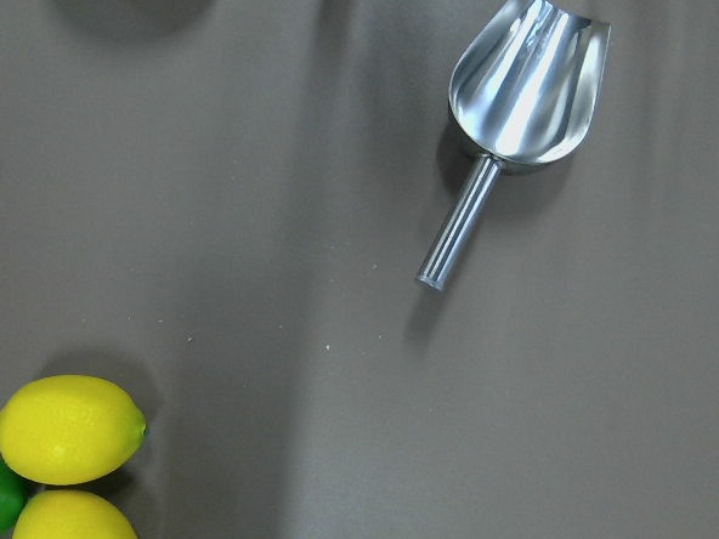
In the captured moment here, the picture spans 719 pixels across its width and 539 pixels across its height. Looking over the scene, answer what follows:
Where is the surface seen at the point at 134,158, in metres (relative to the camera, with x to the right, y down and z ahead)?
(-0.165, -0.082, 0.410)

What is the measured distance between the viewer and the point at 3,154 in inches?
16.10

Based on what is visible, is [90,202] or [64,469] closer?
[64,469]

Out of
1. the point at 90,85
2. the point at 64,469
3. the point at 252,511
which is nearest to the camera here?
the point at 64,469

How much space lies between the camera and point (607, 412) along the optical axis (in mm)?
394

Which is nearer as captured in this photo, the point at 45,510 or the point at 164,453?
the point at 45,510

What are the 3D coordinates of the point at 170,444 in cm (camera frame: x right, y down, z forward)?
(-13.2, 12.3, 39.0)

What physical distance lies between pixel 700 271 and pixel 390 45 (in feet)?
0.910

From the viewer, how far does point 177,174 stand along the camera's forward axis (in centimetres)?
40.8

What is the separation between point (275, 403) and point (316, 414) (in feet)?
0.098

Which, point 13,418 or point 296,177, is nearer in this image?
point 13,418

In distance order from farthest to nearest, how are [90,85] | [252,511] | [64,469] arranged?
[90,85] > [252,511] > [64,469]

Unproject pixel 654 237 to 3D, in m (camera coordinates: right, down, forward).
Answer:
(0.211, -0.023, 0.406)

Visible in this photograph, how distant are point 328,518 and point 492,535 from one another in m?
0.113

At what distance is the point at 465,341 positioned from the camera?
0.398 metres

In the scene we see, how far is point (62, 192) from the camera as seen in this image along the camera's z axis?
407 millimetres

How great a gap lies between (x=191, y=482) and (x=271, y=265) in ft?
0.527

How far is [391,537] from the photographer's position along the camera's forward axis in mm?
385

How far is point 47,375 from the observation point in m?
0.394

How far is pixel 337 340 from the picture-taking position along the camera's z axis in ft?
1.304

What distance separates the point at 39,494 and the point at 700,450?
0.442 meters

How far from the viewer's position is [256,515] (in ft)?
1.266

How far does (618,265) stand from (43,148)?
42.7cm
